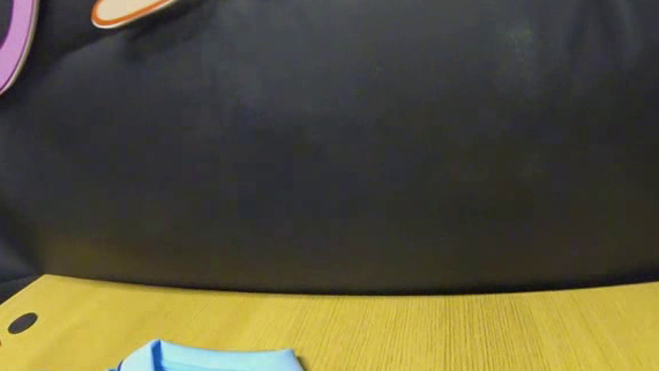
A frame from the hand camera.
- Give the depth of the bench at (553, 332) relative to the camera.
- 23.7cm
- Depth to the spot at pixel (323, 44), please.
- 26.4cm
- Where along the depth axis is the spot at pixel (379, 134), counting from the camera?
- 28.0cm
